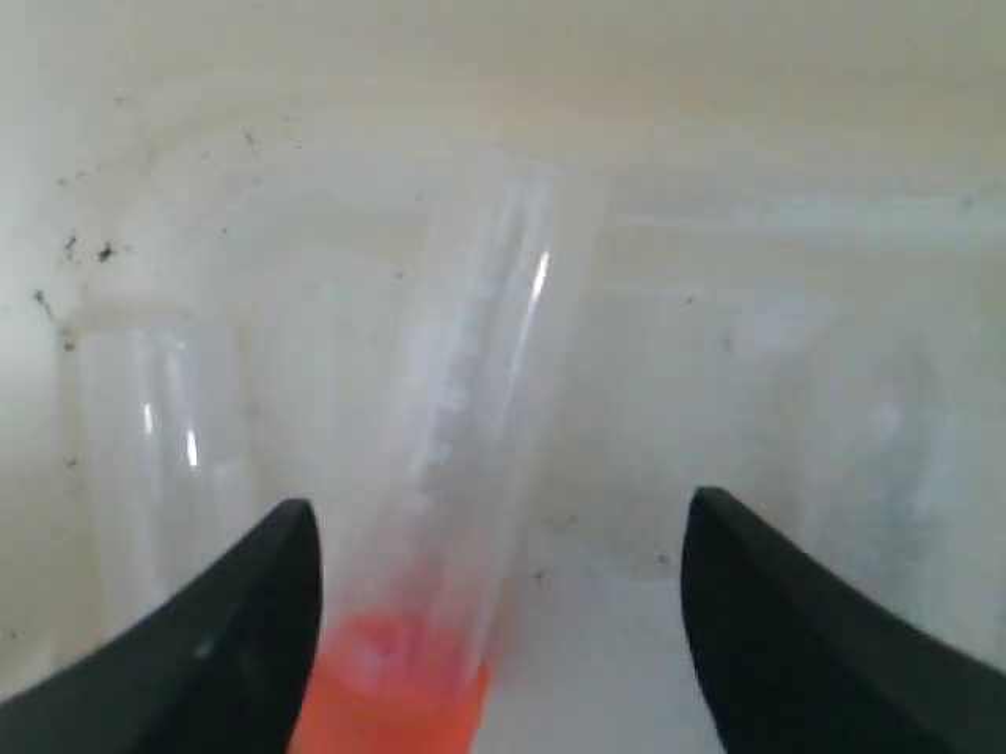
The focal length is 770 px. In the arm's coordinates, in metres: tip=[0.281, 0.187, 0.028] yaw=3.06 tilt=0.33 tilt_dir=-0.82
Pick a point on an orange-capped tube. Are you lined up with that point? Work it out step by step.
Orange-capped tube: at (417, 577)
Going straight down, the gripper lands at: (530, 494)
Error right in the image ~ -0.020 m
Error up in the image ~ -0.016 m
Image right, in the arm's axes = (cos(yaw), sin(yaw)) = (cos(3.06), sin(3.06)) = (-0.997, 0.082)
Image up, in the arm's axes = (-sin(yaw), cos(yaw)) = (-0.082, -0.997)
Move = error right * image right + error up * image up = -0.020 * (-0.997, 0.082) + (-0.016) * (-0.082, -0.997) = (0.021, 0.014) m
New position = tip + move = (0.281, 0.187) + (0.021, 0.014) = (0.302, 0.201) m
Length of the move = sqrt(0.021**2 + 0.014**2) = 0.025 m
Lined up (within 0.02 m)? 0.025 >= 0.02, so no
